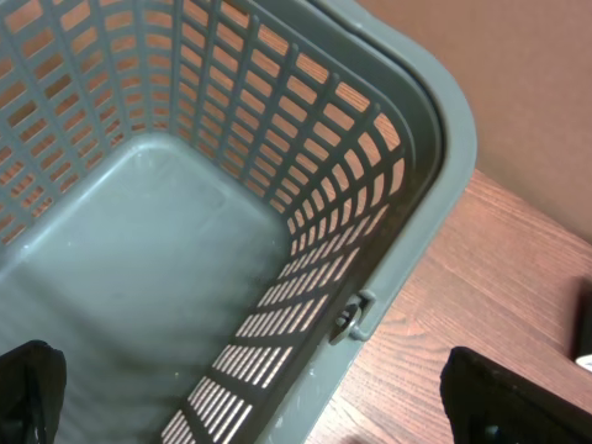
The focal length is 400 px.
lateral correction for the grey plastic lattice basket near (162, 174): left
forward distance from the gripper tips along the approach axis to the grey plastic lattice basket (metres): 0.37
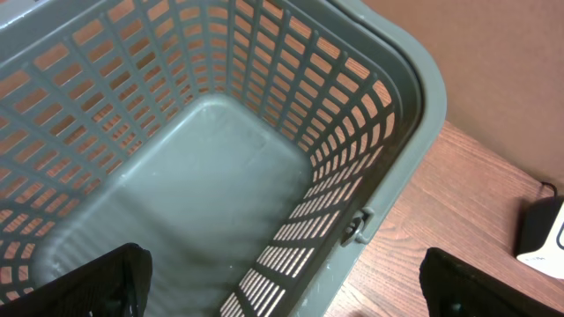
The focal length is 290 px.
lateral correction for the grey basket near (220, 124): left
forward distance from the gripper tips along the approach axis to the grey basket (metres): 0.37
